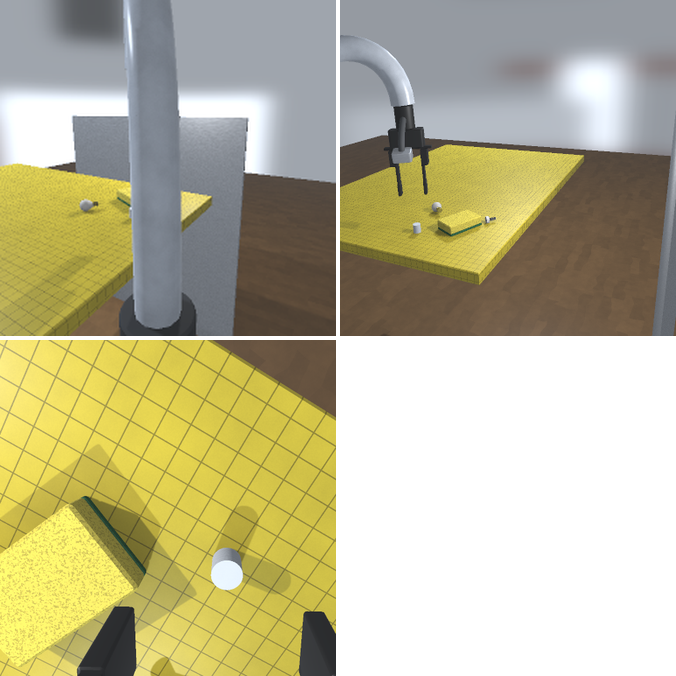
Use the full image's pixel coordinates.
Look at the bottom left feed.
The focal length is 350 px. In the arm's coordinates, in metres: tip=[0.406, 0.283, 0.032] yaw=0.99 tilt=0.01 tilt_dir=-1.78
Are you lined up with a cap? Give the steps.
Cap: pixel (227, 569)
Going straight down, the gripper lands at: (220, 536)
Error right in the image ≈ 0.004 m
Error up in the image ≈ -0.013 m
Image right, in the arm's axes = (cos(yaw), sin(yaw)) = (cos(0.99), sin(0.99)) = (0.549, 0.836)
Image up, in the arm's axes = (-sin(yaw), cos(yaw)) = (-0.836, 0.549)
Move = error right × image right + error up × image up = 0.004 × (0.549, 0.836) + (-0.013) × (-0.836, 0.549) = (0.013, -0.004) m
Goal = tip + move = (0.406, 0.283) + (0.013, -0.004) = (0.419, 0.279) m
Distance to move = √(0.013² + (-0.004)²) = 0.014 m
Lined up (within 0.02 m)? 0.014 < 0.02, so yes
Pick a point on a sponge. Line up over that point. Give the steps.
Sponge: pixel (57, 580)
Going straight down, the gripper lands at: (220, 536)
Error right in the image ≈ -0.098 m
Error up in the image ≈ -0.021 m
Image right, in the arm's axes = (cos(yaw), sin(yaw)) = (cos(0.99), sin(0.99)) = (0.549, 0.836)
Image up, in the arm's axes = (-sin(yaw), cos(yaw)) = (-0.836, 0.549)
Move = error right × image right + error up × image up = -0.098 × (0.549, 0.836) + (-0.021) × (-0.836, 0.549) = (-0.036, -0.093) m
Goal = tip + move = (0.406, 0.283) + (-0.036, -0.093) = (0.370, 0.190) m
Distance to move = √((-0.036)² + (-0.093)²) = 0.100 m
Lined up before the move (within 0.02 m)? 0.100 ≥ 0.02, so no
